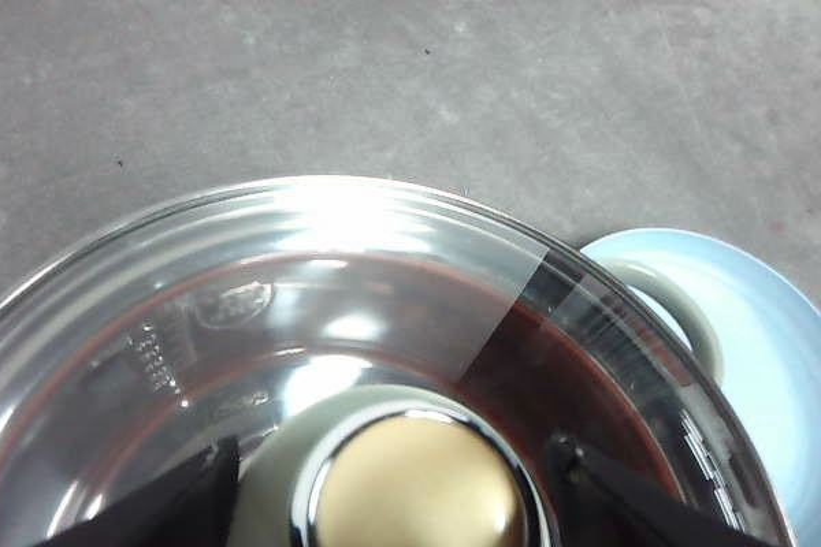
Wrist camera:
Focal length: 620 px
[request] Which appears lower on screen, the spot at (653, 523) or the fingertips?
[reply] In the image, the spot at (653, 523) appears lower than the fingertips.
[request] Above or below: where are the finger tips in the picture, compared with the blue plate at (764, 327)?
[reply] In the picture, the finger tips are below the blue plate at (764, 327).
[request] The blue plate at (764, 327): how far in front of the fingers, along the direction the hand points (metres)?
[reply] Roughly 0.261m ahead of the tips.
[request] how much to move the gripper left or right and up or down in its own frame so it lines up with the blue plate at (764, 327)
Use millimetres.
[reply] You'd move 238mm right and 68mm down.
